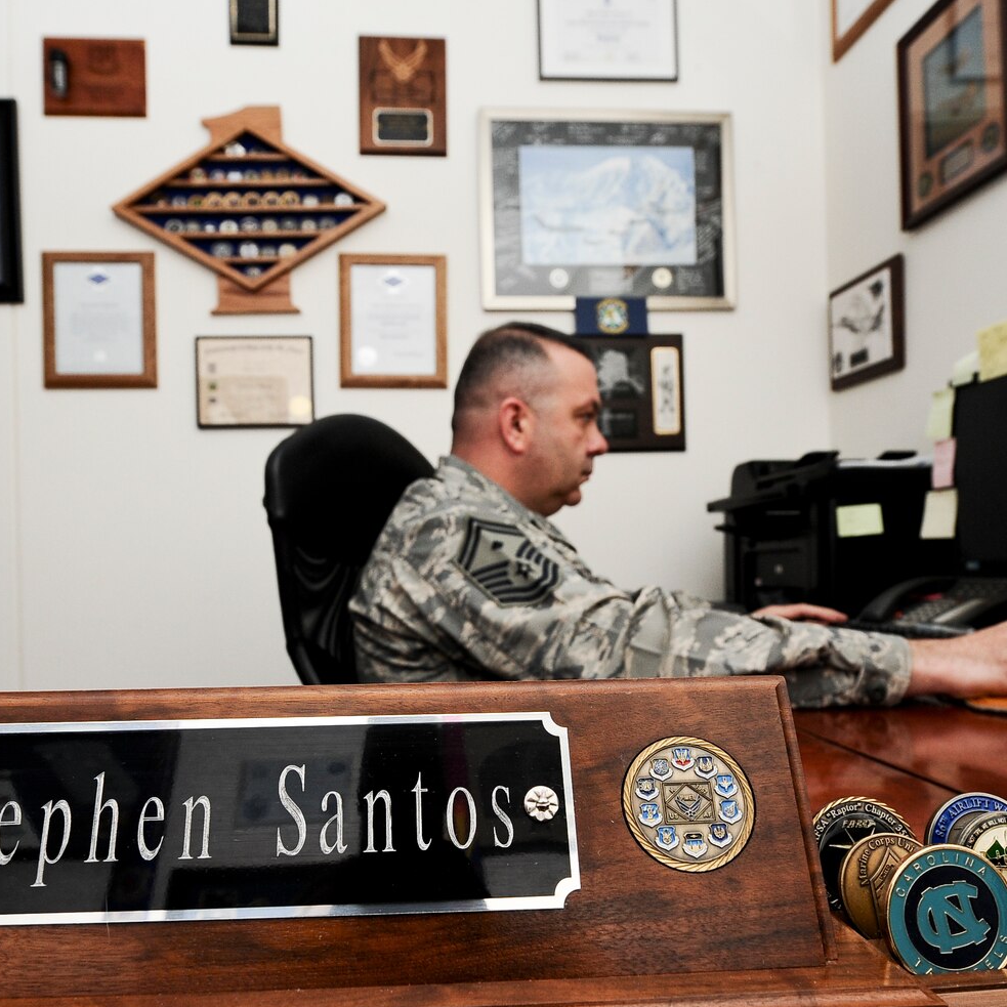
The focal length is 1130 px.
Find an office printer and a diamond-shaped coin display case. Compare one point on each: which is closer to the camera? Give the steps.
Office printer: at (827, 530), depth: about 181.8 cm
Diamond-shaped coin display case: at (249, 210), depth: about 227.5 cm
Depths: 181.8 < 227.5
Answer: office printer
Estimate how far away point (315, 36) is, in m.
2.290
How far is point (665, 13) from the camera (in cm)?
235.6
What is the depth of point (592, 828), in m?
0.559
